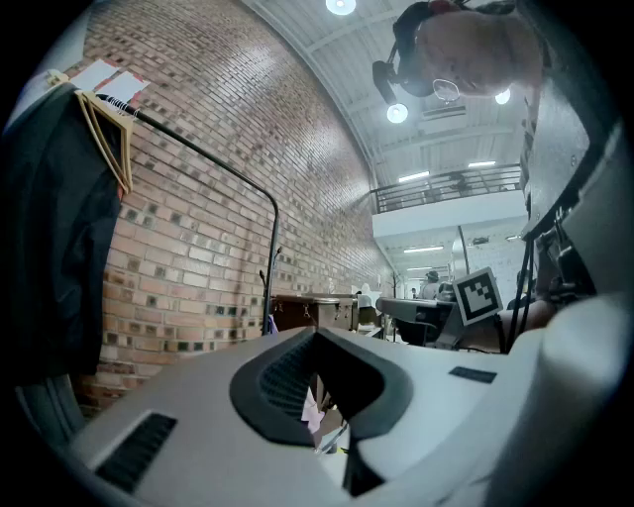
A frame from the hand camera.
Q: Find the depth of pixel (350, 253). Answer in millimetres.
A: 2153 millimetres
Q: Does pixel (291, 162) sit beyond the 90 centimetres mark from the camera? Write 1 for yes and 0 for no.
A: 1
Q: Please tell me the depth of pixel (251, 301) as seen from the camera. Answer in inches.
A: 31.4 inches
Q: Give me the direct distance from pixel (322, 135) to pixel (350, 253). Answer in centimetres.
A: 182.0 centimetres
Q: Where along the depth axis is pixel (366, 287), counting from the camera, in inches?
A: 44.0 inches
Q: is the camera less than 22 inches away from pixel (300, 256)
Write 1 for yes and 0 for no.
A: 0
